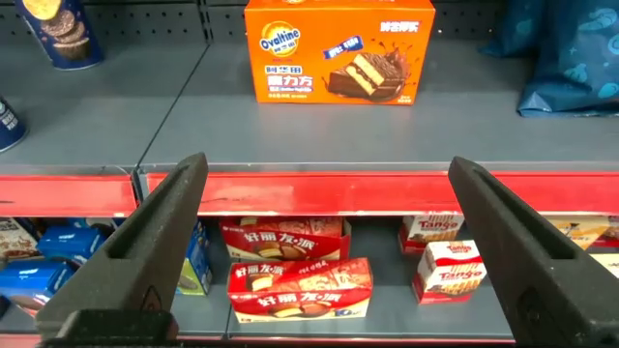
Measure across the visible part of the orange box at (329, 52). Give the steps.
Actual span ~ 18.4 cm
Edges: (250, 52), (425, 52)
Span in the image = 425 - 250 = 175 px
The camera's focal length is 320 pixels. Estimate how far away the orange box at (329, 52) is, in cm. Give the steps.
Depth = focal length * actual span / span in the image = 320 * 18.4 / 175 = 33.6 cm
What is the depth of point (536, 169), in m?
0.279
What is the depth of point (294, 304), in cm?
52.6
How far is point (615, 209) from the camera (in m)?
0.285
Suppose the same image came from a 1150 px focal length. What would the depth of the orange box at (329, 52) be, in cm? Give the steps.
Depth = focal length * actual span / span in the image = 1150 * 18.4 / 175 = 120.9 cm
